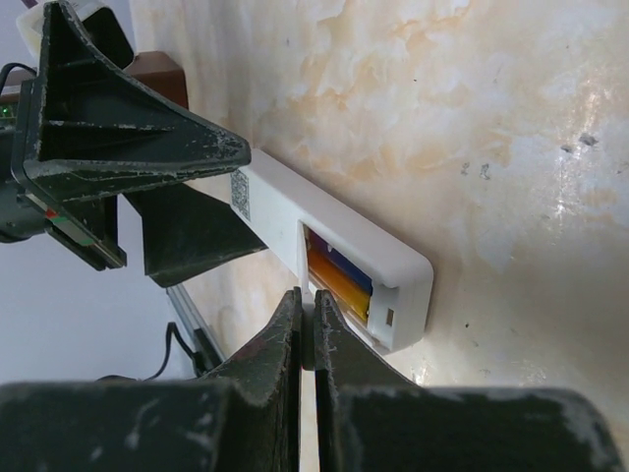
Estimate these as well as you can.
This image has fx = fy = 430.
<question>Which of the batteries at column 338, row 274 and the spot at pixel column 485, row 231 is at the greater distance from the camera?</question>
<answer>batteries at column 338, row 274</answer>
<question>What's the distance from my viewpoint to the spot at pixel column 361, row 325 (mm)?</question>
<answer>153</answer>
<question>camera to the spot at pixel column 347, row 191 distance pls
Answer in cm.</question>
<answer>17.8</answer>
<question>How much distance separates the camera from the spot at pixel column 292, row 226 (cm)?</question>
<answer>18.4</answer>
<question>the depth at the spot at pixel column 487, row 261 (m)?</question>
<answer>0.121</answer>
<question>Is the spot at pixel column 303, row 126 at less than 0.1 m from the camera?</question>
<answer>No</answer>
